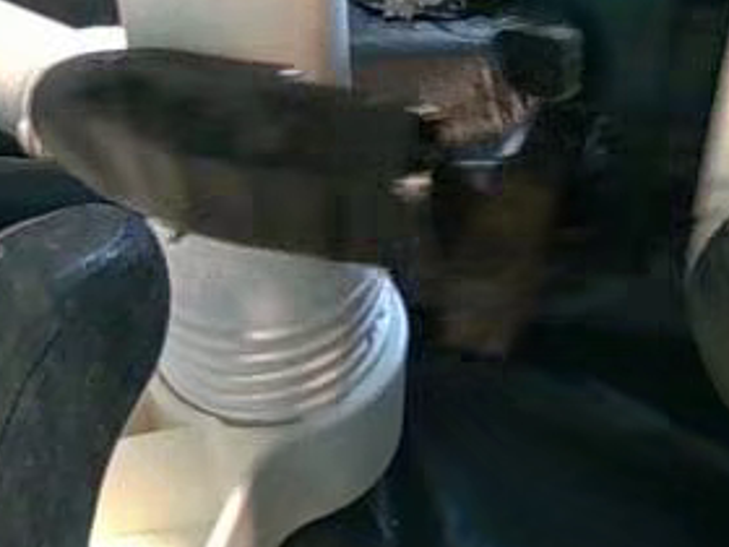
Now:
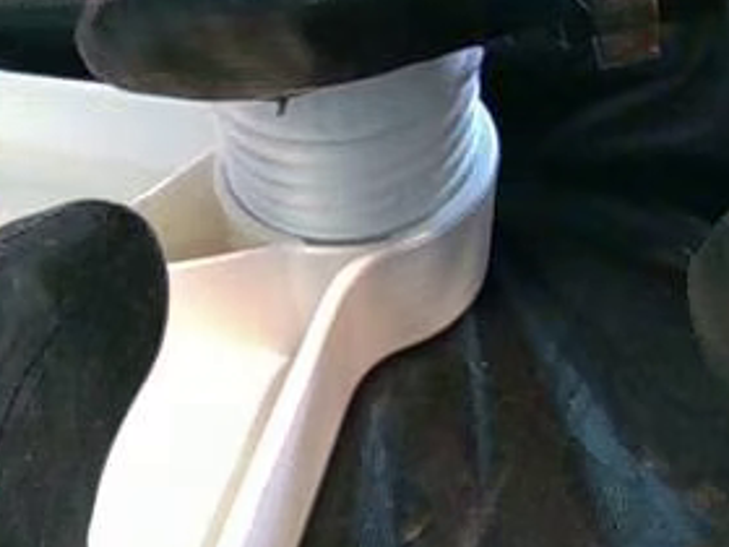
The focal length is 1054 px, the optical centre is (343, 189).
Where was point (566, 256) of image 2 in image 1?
[474, 417]
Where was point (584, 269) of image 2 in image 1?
[491, 430]
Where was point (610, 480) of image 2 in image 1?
out of view
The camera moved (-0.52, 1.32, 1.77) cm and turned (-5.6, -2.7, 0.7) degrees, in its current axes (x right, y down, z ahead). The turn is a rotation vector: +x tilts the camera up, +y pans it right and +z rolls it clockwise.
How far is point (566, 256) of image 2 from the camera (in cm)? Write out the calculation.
Same point in image 1: (474, 417)
Lens distortion: small
Without the rotation = (474, 417) rotated by (5.6, 2.7, -0.7) degrees = (524, 310)
Parallax in y = 310 - 256 = 54 px
Pixels from centre = 310 - 189 = 121 px
Depth = (focal length · move down - pixels from centre · move ahead) / parallax = (1054 · 1.32 - 121 · 1.77) / 54 = (1391.28 - 214.17) / 54 = 1177.11 / 54 = 21.8 cm
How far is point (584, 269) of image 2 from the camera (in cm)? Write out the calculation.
Same point in image 1: (491, 430)
Lens distortion: small
Without the rotation = (491, 430) rotated by (5.6, 2.7, -0.7) degrees = (541, 323)
Parallax in y = 323 - 269 = 54 px
Pixels from centre = 323 - 189 = 134 px
Depth = (focal length · move down - pixels from centre · move ahead) / parallax = (1054 · 1.32 - 134 · 1.77) / 54 = (1391.28 - 237.18) / 54 = 1154.1 / 54 = 21.4 cm
